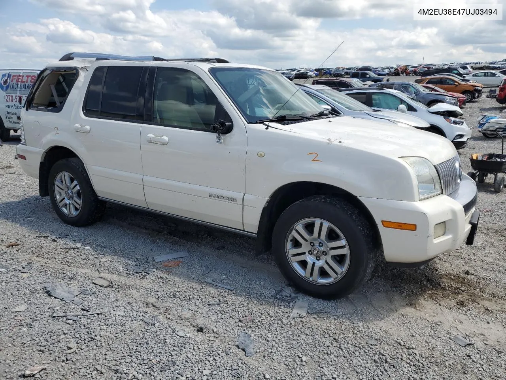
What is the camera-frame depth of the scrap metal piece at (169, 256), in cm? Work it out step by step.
Edge pixels: (154, 260), (188, 253)
Actual size across the view ≈ 36.5 cm
Size in the image = √((188 − 154)² + (260 − 253)²) = 35 px
Focal length ≈ 450 px
Depth = focal length × actual size / size in the image = 450 × 36.5 / 35 = 469.3 cm
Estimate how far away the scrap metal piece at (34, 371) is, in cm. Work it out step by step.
Edge pixels: (24, 376), (46, 365)
Actual size across the view ≈ 15.2 cm
Size in the image = √((46 − 24)² + (376 − 365)²) = 25 px
Depth = focal length × actual size / size in the image = 450 × 15.2 / 25 = 273.6 cm
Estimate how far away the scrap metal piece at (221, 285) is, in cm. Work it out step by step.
Edge pixels: (205, 280), (234, 290)
Actual size across the view ≈ 28.1 cm
Size in the image = √((234 − 205)² + (290 − 280)²) = 31 px
Depth = focal length × actual size / size in the image = 450 × 28.1 / 31 = 407.9 cm
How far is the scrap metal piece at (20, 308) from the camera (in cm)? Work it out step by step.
Edge pixels: (12, 311), (26, 304)
Actual size across the view ≈ 13.2 cm
Size in the image = √((26 − 12)² + (311 − 304)²) = 16 px
Depth = focal length × actual size / size in the image = 450 × 13.2 / 16 = 371.2 cm
